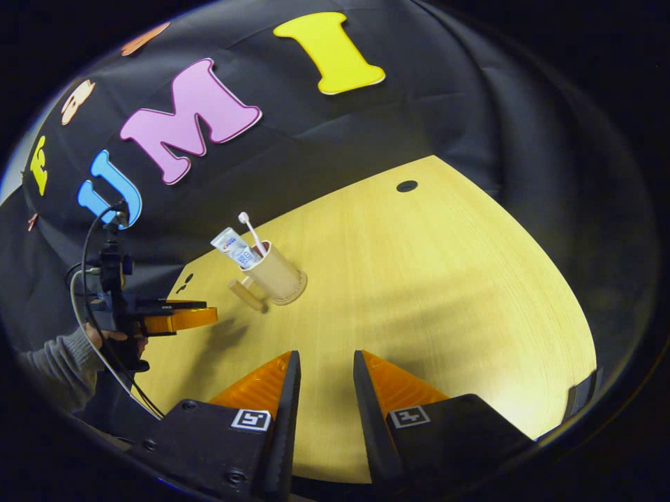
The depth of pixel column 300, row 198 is 26.1 inches.
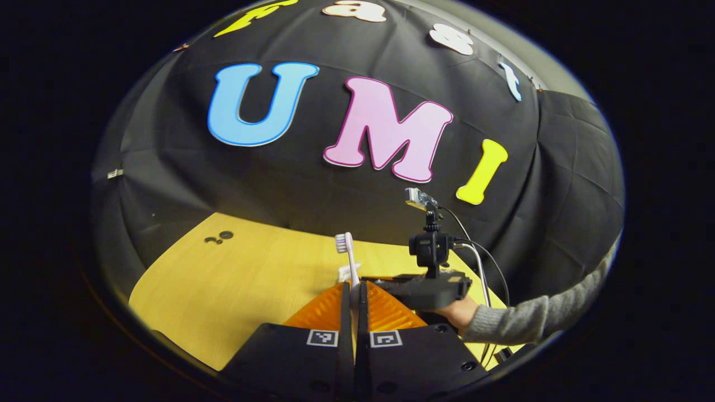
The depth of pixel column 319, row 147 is 18.6 inches.
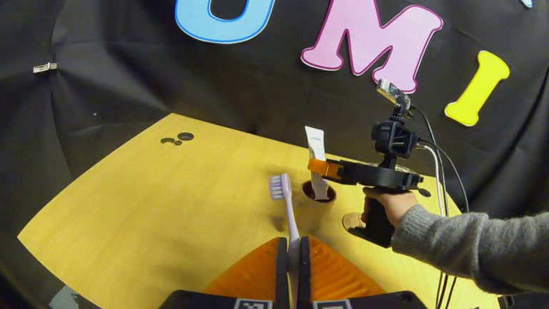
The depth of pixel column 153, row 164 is 20.9 inches.
